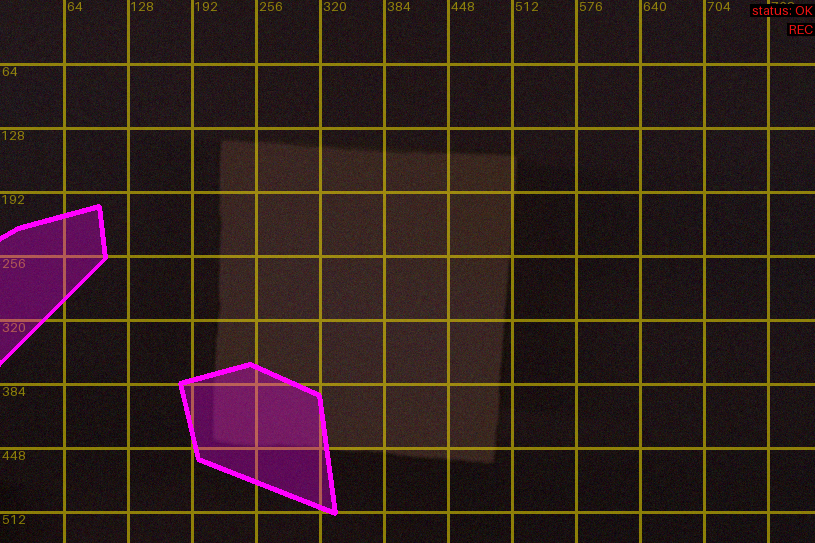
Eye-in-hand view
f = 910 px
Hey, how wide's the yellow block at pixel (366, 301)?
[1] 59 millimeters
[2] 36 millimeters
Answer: 1
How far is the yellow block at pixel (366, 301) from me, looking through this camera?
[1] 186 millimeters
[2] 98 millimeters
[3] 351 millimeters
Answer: 1
